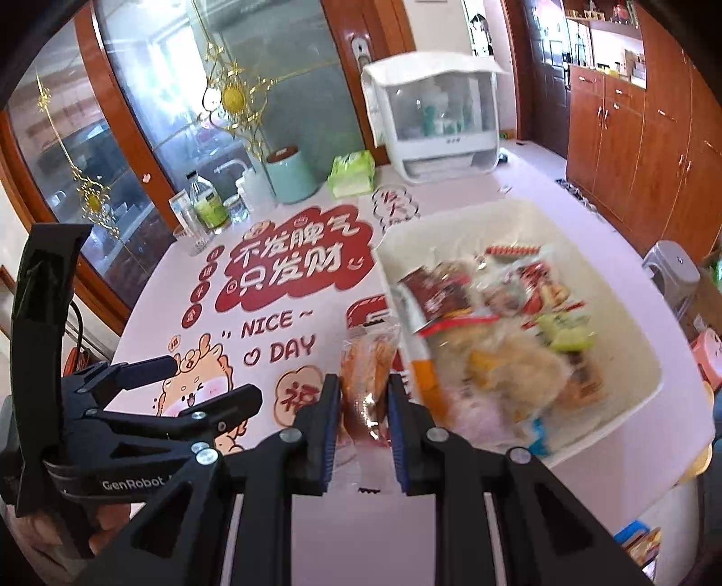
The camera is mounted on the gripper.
Question: I want the one farther from the camera, the surface at x=281, y=287 or the surface at x=510, y=263.
Answer: the surface at x=281, y=287

Question: If I'm looking through this camera, how far away is the surface at x=284, y=221? A rough figure will do.
Answer: 24 inches

Question: Which sits further from the lens, the surface at x=197, y=105 or the surface at x=265, y=435?
Answer: the surface at x=197, y=105

Question: Which object lies further away from the lens, the surface at x=570, y=339 or the surface at x=156, y=249?
Answer: the surface at x=156, y=249

Question: Next, the distance between the surface at x=281, y=287 and the surface at x=265, y=435. A rough figure will do.
Answer: 10 inches

